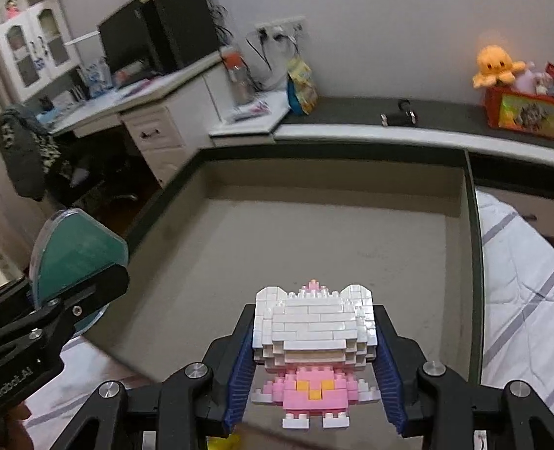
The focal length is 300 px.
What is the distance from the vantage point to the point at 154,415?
0.207 feet

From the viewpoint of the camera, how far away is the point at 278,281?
0.232 metres

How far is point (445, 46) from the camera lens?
86.5 centimetres

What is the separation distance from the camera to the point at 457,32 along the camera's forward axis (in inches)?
31.49

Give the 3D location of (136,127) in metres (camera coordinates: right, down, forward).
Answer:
(-0.594, -0.404, 1.118)

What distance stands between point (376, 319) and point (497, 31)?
122.5 centimetres

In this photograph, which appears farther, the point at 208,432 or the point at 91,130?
the point at 91,130

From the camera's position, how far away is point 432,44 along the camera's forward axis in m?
0.884

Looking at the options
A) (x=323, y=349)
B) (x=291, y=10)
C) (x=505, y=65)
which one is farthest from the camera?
(x=291, y=10)

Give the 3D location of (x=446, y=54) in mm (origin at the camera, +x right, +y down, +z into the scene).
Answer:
(622, -666, 886)

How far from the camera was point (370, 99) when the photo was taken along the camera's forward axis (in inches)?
44.74

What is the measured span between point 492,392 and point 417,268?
15.4 cm

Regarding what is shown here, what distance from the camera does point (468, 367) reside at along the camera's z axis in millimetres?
117

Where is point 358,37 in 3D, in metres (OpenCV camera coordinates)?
(0.299, -0.755, 1.006)

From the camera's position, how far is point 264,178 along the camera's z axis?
1.033ft

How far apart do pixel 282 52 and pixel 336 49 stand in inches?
9.53

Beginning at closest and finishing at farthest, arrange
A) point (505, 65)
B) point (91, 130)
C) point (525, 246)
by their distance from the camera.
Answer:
point (525, 246)
point (505, 65)
point (91, 130)

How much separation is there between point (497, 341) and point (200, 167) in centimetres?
32.1

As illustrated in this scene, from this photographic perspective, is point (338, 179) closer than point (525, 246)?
No

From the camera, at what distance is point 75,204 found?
1.584 meters

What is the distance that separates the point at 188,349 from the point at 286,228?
0.440ft

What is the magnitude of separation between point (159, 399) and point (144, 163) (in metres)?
2.383

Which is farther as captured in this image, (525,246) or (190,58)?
(190,58)
